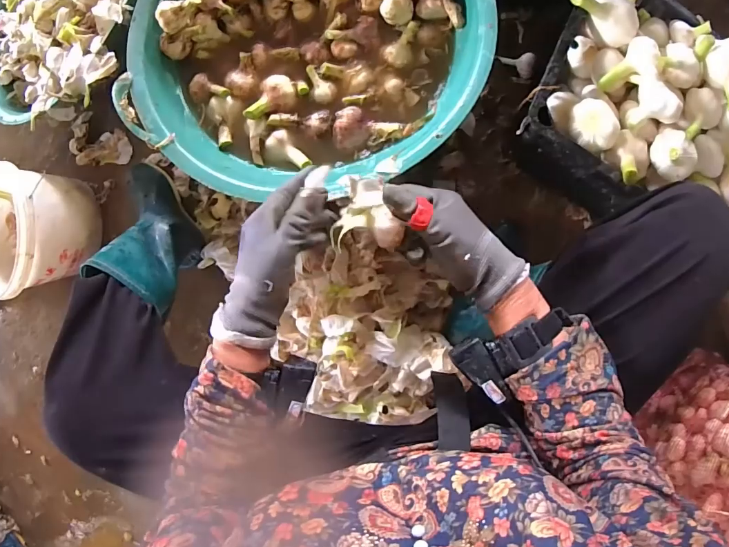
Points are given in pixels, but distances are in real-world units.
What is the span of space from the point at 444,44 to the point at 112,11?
536 millimetres

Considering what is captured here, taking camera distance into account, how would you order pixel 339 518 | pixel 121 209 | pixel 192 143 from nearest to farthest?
pixel 339 518 → pixel 192 143 → pixel 121 209

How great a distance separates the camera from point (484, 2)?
1.498ft

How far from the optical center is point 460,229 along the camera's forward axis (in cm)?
34.6

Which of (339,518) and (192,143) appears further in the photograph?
(192,143)

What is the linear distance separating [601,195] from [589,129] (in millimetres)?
150

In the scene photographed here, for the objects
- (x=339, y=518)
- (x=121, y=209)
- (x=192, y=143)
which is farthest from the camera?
(x=121, y=209)

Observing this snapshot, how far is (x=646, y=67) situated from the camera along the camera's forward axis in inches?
14.80

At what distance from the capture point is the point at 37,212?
1.831 ft

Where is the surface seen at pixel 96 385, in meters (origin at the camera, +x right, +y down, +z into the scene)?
(-0.277, 0.121, 0.367)

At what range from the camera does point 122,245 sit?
1.746 ft

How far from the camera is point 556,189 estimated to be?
634mm

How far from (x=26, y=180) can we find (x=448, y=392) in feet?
2.387

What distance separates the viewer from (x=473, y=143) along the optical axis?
0.633 m

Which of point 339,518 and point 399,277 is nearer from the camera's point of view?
point 339,518

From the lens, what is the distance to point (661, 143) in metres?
0.397

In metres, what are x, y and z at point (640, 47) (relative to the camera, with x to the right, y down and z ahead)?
(0.342, -0.266, 0.379)

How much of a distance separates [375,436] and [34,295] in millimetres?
873

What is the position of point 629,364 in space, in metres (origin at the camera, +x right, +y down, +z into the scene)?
(0.243, 0.085, 0.326)

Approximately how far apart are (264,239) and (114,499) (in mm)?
996

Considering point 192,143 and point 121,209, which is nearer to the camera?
point 192,143

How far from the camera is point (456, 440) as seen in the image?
0.356 metres

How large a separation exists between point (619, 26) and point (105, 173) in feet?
2.989
